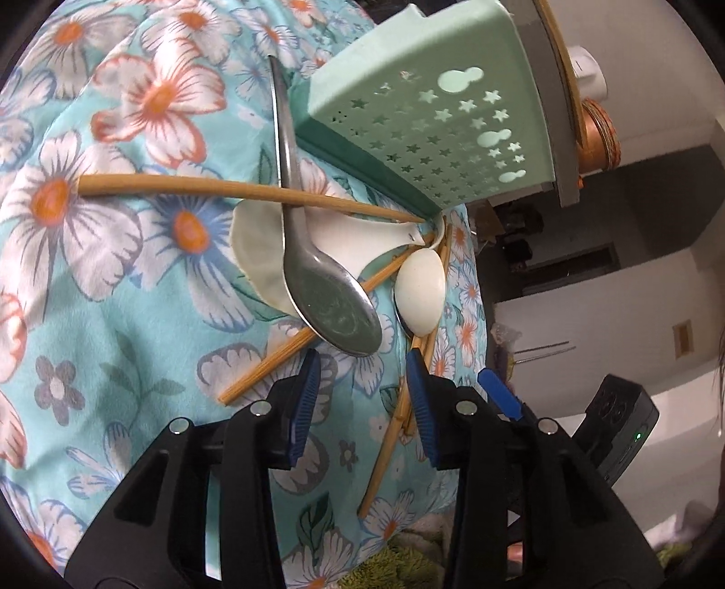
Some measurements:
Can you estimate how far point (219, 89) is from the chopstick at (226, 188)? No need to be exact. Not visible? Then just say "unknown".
Roughly 58mm.

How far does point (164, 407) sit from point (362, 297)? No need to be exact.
Estimated: 104mm.

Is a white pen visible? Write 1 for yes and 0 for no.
0

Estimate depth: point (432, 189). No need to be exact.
I'd estimate 231mm.

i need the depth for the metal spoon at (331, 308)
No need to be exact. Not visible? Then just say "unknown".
Depth: 124mm.

